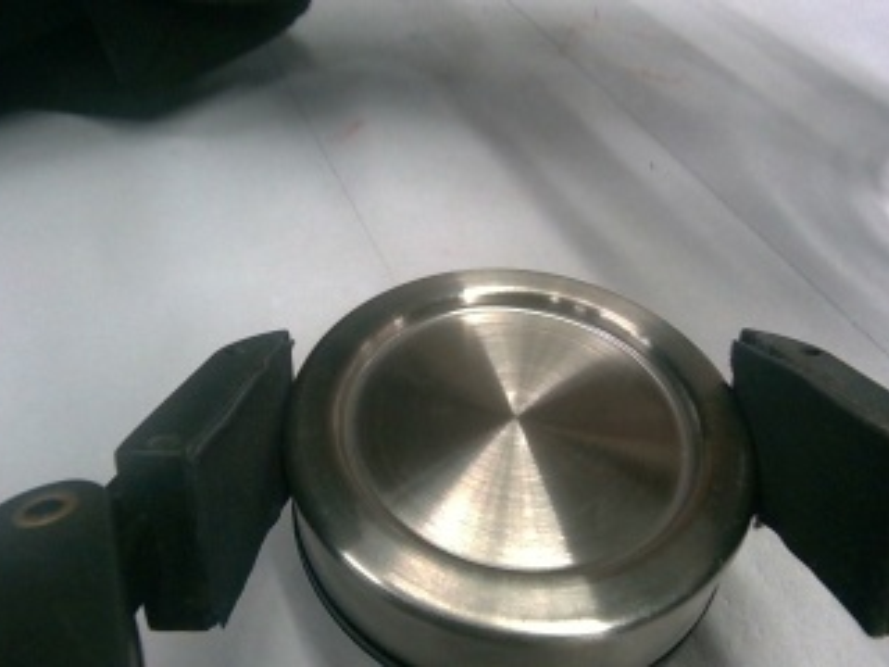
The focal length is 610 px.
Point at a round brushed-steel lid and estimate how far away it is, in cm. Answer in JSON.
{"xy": [520, 465], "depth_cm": 8.2}
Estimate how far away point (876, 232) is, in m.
0.16
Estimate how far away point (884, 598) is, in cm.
6.7
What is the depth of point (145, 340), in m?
0.14
